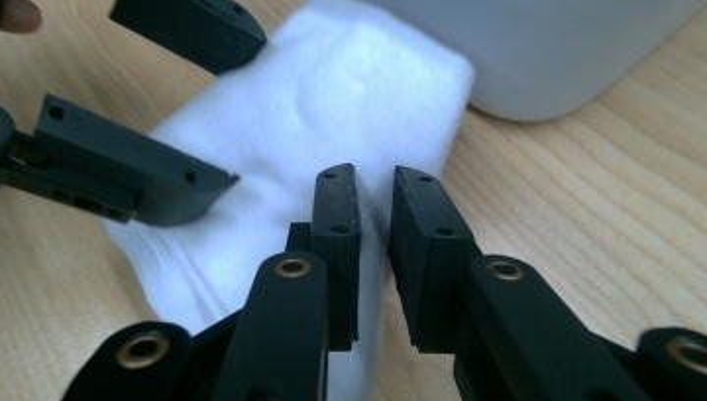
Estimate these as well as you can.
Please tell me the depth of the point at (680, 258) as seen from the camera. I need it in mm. 129 millimeters.
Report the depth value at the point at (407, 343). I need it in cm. It's roughly 11.4 centimeters from the lens.
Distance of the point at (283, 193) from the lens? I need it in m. Roughly 0.119 meters from the viewpoint.
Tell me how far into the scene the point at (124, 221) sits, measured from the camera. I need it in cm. Looks like 10.8 centimeters.
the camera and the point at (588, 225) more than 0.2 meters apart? no
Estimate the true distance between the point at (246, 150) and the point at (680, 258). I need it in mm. Roughly 132 millimeters in a straight line.
